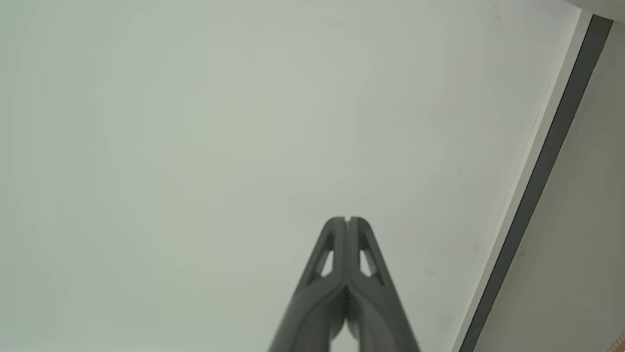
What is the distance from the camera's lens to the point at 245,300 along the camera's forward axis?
3.003 ft

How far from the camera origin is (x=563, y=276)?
0.655 metres

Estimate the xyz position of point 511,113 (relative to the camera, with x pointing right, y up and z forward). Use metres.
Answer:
(0.375, 0.120, 0.672)

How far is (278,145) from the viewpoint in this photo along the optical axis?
719mm

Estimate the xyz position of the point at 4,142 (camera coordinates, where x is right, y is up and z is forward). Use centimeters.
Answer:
(-57.1, 6.0, 73.4)

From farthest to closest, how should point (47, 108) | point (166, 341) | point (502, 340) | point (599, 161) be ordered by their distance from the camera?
point (166, 341)
point (502, 340)
point (47, 108)
point (599, 161)

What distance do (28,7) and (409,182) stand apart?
0.708 m

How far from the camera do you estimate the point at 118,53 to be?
2.143ft

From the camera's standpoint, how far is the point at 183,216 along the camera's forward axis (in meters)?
0.804

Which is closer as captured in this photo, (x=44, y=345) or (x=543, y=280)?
(x=543, y=280)

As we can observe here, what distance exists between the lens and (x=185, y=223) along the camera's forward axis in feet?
2.662

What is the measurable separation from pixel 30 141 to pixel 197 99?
0.332 m

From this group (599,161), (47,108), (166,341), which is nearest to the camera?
(599,161)

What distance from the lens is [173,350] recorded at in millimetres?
1008

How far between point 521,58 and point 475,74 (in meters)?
0.083

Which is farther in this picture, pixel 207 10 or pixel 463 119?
pixel 463 119

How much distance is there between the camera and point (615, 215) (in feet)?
1.799

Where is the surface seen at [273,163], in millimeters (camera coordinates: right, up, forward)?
(-76, 25, 738)

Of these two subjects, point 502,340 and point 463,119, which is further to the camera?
point 502,340

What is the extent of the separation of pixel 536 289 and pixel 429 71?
1.705 ft

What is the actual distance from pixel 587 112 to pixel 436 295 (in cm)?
53.6

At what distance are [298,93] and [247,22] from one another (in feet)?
0.445

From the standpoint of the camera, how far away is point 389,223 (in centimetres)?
79.7
